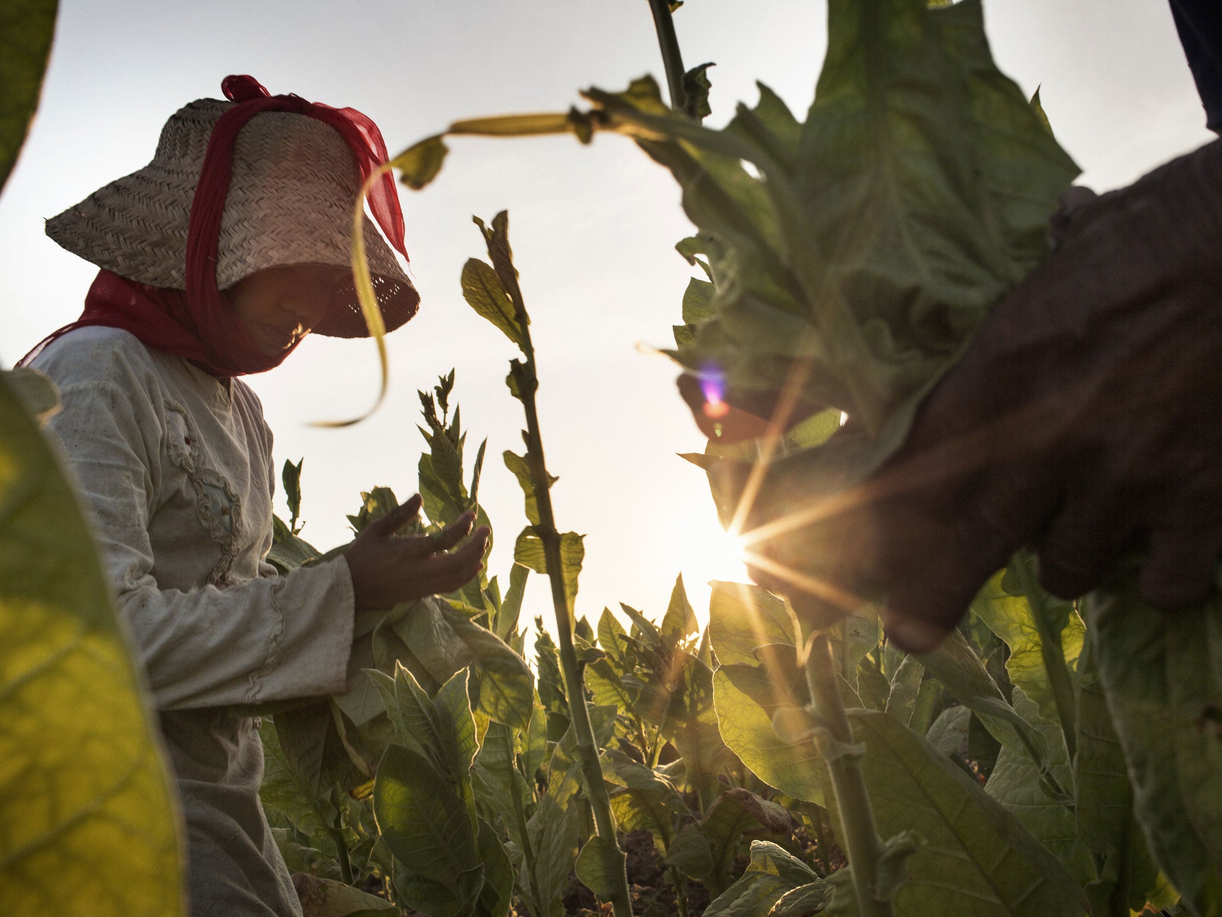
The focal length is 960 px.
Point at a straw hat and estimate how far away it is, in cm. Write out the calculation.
Location: (256, 213)
Edge pixels: (54, 217), (380, 235)
Size in pixels = √((380 − 54)² + (235 − 217)²) = 326 px
Actual size ≈ 35.0 cm
Distance from the camera = focal length × actual size ÷ size in pixels = 960 × 35.0 ÷ 326 = 103.1 cm
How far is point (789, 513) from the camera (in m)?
0.44
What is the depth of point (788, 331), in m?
0.42
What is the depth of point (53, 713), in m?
0.29
